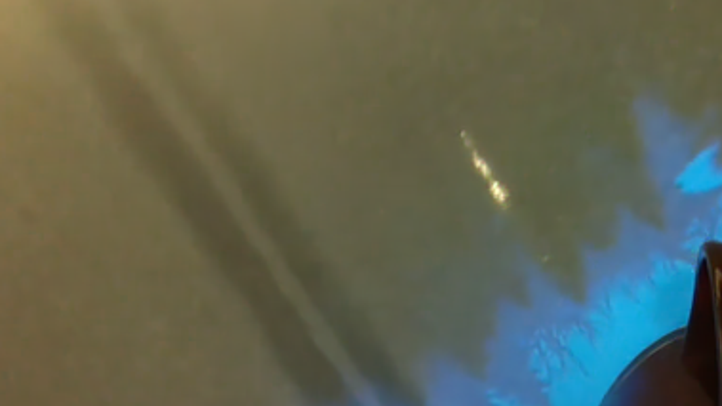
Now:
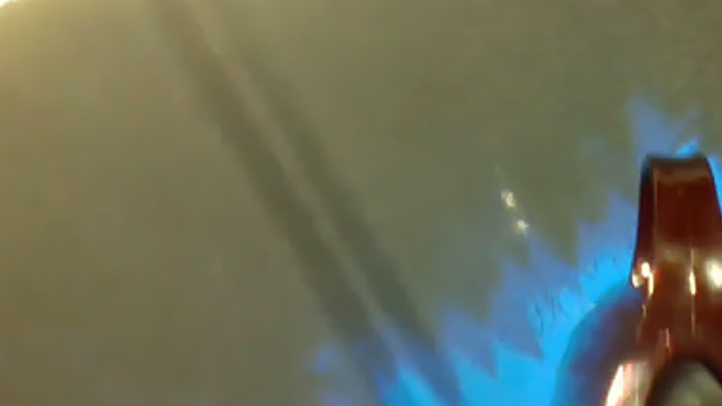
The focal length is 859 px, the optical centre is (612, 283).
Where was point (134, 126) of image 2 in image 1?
[49, 169]
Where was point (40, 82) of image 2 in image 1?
out of view
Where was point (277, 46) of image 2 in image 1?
[212, 63]
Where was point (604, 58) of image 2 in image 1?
[603, 53]
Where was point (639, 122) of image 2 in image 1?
[648, 127]
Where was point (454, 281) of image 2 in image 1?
[441, 329]
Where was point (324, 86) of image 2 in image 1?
[272, 107]
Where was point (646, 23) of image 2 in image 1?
[651, 9]
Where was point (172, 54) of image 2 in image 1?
[88, 79]
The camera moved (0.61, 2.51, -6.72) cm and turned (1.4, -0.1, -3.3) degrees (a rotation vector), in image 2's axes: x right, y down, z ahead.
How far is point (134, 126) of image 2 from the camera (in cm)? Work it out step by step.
Same point in image 1: (49, 169)
Lens distortion: small
Without the rotation = (49, 169) rotated by (-1.4, 0.1, 3.3) degrees = (60, 158)
Parallax in x = 60 - 134 = -74 px
Pixels from centre = 60 - 612 = -552 px
Depth = (focal length * move right - pixels from centre * move ahead) / parallax = (859 * 0.61 - (-552) * (-6.72)) / (-74) = (523.99 - 3709.44) / (-74) = -3185.45 / (-74) = 43.0 cm
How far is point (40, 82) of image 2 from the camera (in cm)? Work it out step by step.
Same point in image 1: out of view, so can't triangulate
Depth by eye ~ 42.0 cm
